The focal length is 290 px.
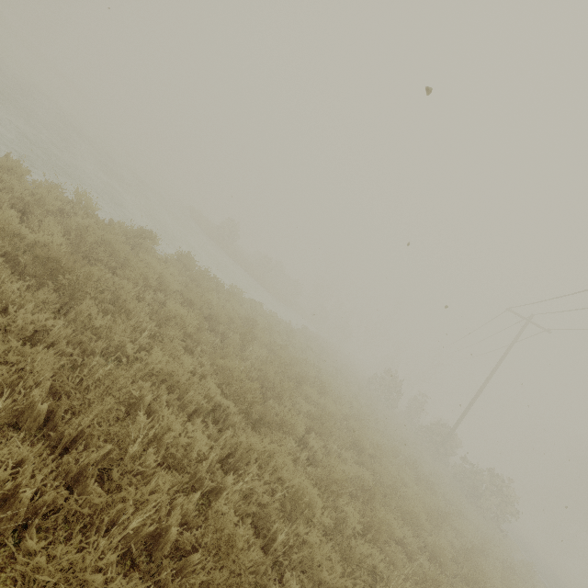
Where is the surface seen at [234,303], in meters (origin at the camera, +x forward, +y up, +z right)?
(10.27, -0.34, -2.07)

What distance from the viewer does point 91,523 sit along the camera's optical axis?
239 centimetres

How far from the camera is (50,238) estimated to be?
14.3 ft

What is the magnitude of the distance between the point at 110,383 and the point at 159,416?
0.68 m

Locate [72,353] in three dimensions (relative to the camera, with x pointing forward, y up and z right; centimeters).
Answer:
(371, -75, -280)

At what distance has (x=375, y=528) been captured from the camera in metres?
4.77

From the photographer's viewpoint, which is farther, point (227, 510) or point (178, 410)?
point (178, 410)

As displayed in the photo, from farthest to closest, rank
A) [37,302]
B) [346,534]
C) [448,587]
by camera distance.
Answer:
1. [448,587]
2. [346,534]
3. [37,302]

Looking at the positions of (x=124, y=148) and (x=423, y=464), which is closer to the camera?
(x=423, y=464)

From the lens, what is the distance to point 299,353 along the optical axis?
1348 cm

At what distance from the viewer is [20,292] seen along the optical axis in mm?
3449

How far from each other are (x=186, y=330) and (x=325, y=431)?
14.5ft

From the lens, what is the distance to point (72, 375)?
11.1 feet

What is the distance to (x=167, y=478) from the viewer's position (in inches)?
113

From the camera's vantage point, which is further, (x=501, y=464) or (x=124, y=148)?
(x=501, y=464)

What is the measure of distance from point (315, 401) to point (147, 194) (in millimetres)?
18016

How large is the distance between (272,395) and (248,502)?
3.38 m

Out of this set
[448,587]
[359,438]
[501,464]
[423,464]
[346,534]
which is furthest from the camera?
[501,464]

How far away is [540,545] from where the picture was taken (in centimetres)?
3391

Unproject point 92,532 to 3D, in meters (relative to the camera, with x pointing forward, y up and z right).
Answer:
(2.25, -1.82, -1.54)

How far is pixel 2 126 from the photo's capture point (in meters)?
8.68

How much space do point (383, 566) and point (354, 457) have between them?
3.84 m
